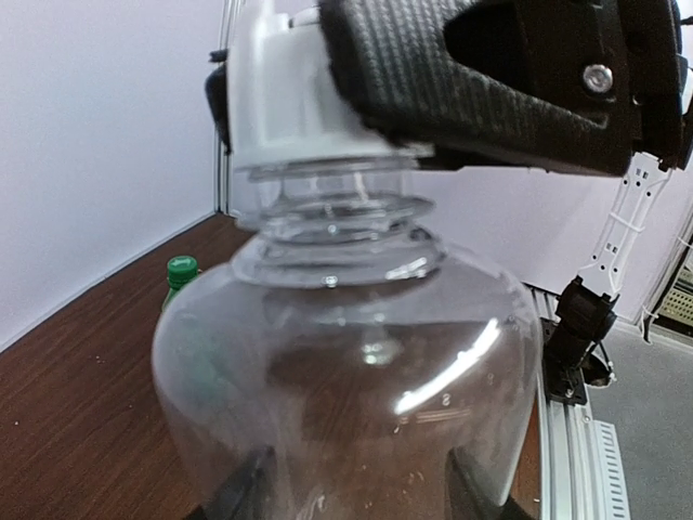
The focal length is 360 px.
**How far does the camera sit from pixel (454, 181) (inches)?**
Roughly 25.8 in from the viewpoint.

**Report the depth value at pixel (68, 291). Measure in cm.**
About 46.6 cm.

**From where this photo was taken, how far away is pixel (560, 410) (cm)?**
I'd say 42.4 cm.

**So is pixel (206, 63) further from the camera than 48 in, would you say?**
No

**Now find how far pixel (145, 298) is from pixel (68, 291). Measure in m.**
They're about 0.147 m apart.

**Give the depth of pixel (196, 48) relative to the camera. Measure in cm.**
58.4 cm.

